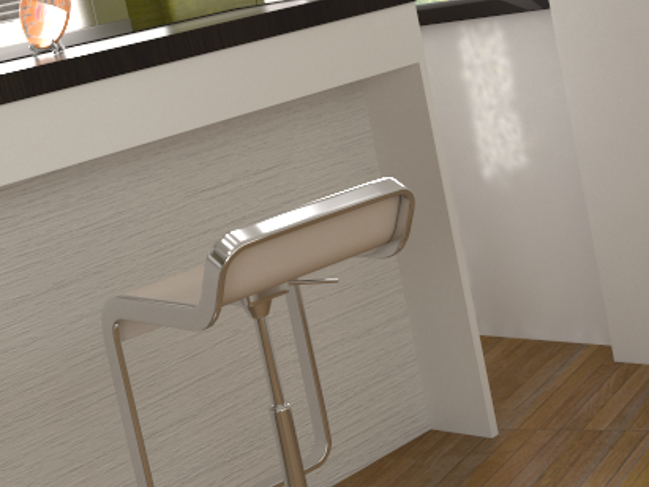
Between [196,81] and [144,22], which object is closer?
[196,81]

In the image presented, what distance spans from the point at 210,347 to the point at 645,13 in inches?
52.9

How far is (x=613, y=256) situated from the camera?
3.72m

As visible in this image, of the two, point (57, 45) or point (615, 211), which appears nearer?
point (57, 45)

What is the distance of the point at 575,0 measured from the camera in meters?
3.56

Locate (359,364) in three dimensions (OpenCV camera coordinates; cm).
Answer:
(9, 29, 344)

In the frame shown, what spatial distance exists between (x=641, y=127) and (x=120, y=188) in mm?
1369

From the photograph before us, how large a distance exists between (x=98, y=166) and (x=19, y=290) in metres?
0.31

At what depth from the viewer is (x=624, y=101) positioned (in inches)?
139

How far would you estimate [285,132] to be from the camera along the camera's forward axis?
3267mm

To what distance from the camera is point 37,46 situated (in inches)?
125

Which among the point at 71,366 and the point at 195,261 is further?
the point at 195,261

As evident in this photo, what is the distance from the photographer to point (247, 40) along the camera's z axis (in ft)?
9.57

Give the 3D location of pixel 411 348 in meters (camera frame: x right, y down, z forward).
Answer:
(0.22, 0.26, 3.56)

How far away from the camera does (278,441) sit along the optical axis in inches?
96.8

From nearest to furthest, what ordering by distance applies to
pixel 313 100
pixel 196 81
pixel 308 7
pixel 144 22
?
pixel 196 81 → pixel 308 7 → pixel 313 100 → pixel 144 22

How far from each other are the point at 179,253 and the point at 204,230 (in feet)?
0.28

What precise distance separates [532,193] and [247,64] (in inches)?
52.7

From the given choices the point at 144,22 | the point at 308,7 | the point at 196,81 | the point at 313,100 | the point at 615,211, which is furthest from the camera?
the point at 144,22

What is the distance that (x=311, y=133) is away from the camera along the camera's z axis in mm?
3326

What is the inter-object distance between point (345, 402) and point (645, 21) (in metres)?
1.19

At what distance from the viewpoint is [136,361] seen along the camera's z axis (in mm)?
3001

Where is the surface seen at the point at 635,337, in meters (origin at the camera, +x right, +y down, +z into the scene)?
(0.83, 0.25, 3.74)
